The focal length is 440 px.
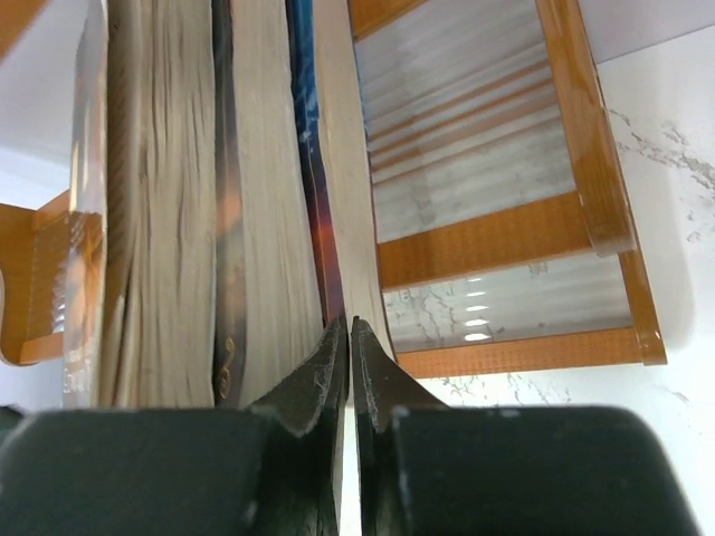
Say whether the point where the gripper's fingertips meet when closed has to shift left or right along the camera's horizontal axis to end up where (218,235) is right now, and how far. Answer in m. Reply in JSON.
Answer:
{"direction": "left", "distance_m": 0.040}

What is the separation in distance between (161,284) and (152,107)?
0.054 metres

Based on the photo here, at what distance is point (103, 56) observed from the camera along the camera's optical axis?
0.427ft

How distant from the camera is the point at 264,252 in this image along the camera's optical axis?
0.454 ft

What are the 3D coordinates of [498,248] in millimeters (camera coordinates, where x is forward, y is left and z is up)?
(154, -51, 7)

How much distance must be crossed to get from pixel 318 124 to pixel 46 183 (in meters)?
0.460

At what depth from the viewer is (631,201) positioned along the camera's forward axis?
0.882 feet

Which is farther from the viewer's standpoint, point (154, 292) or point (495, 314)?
point (495, 314)

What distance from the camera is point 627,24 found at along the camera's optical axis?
0.258 m

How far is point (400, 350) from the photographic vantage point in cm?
34.7

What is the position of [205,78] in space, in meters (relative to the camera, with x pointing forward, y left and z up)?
(0.143, 0.049, 0.063)

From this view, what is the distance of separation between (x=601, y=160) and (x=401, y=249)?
7.7cm

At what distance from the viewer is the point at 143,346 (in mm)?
113

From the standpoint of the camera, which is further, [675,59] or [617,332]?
[675,59]

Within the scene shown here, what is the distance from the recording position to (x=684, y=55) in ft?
0.860

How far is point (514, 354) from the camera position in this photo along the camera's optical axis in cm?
27.5

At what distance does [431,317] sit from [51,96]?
34.1 cm

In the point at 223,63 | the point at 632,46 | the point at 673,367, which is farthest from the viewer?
the point at 632,46

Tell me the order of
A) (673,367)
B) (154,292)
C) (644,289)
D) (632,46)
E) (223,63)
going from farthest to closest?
(632,46), (673,367), (644,289), (223,63), (154,292)

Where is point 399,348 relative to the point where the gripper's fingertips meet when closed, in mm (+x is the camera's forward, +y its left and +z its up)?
(198, -37, -43)

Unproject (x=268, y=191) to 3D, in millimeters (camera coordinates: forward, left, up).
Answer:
(146, 29, 26)

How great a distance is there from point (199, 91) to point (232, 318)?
0.246ft

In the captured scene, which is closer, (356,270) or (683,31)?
(356,270)

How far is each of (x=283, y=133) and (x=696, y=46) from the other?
10.49 inches

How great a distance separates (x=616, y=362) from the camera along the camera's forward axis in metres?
0.243

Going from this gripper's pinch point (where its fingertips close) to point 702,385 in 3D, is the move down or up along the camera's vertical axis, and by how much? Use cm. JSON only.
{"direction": "down", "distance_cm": 4.3}

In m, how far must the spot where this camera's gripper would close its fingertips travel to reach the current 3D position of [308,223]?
0.039
